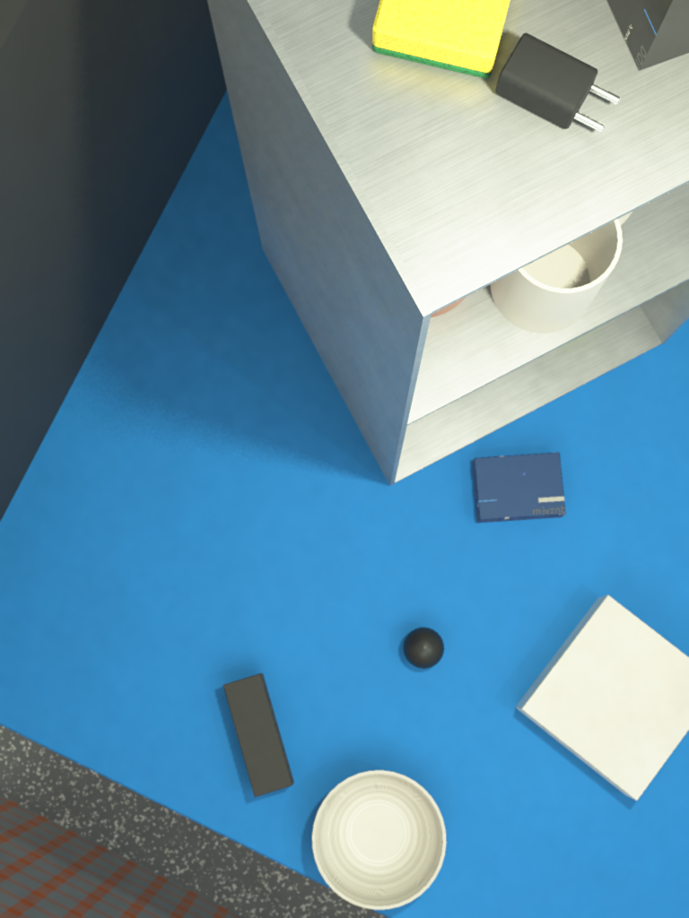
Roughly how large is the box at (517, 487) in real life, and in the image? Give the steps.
True size: about 9.4 cm
Edge pixels: (474, 490), (563, 484)
Size in the image = sqrt((563 - 474)^2 + (490 - 484)^2) = 89 px
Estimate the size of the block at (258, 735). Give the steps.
True size: about 11.5 cm
Edge pixels: (242, 679), (274, 790)
Size in the image = sqrt((274 - 242)^2 + (790 - 679)^2) = 116 px
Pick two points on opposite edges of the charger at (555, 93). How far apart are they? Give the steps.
True size: about 3.6 cm
Edge pixels: (543, 117), (575, 57)
Size in the image = sqrt((575 - 543)^2 + (117 - 57)^2) = 68 px
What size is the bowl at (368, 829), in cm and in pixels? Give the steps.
True size: about 13.2 cm
Edge pixels: (330, 791), (427, 888)
Size in the image = sqrt((427 - 330)^2 + (888 - 791)^2) = 137 px
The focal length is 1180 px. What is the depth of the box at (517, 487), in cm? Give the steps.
Distance from the camera = focal length * true size / size in the image = 1180 * 9.4 / 89 = 124.6 cm
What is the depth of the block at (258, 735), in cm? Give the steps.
Distance from the camera = focal length * true size / size in the image = 1180 * 11.5 / 116 = 117.0 cm
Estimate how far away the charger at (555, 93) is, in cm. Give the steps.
Distance from the camera = focal length * true size / size in the image = 1180 * 3.6 / 68 = 62.5 cm
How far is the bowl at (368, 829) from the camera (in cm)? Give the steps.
Distance from the camera = focal length * true size / size in the image = 1180 * 13.2 / 137 = 113.7 cm
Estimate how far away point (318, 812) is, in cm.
116.9
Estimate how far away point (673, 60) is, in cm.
68.0
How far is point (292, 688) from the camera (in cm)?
123.9
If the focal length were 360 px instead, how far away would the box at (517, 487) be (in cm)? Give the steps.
Distance from the camera = focal length * true size / size in the image = 360 * 9.4 / 89 = 38.0 cm
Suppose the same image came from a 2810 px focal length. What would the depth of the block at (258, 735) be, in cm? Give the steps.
Distance from the camera = focal length * true size / size in the image = 2810 * 11.5 / 116 = 278.6 cm
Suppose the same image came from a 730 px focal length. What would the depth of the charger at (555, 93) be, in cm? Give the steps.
Distance from the camera = focal length * true size / size in the image = 730 * 3.6 / 68 = 38.6 cm
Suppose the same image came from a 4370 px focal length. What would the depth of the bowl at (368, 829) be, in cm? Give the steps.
Distance from the camera = focal length * true size / size in the image = 4370 * 13.2 / 137 = 421.1 cm
